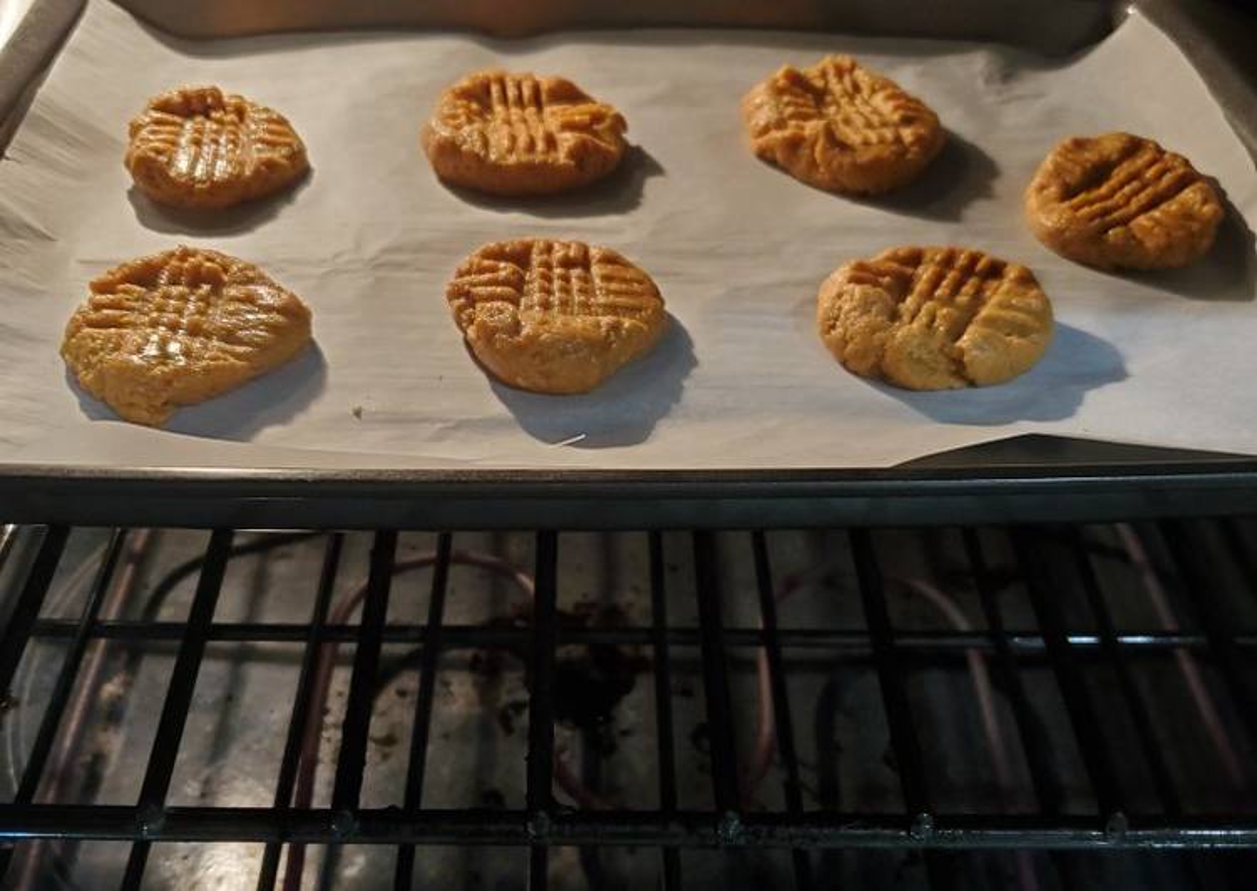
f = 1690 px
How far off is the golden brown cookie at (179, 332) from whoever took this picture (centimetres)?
43.2 cm.
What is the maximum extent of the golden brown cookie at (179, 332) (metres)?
0.063 m.
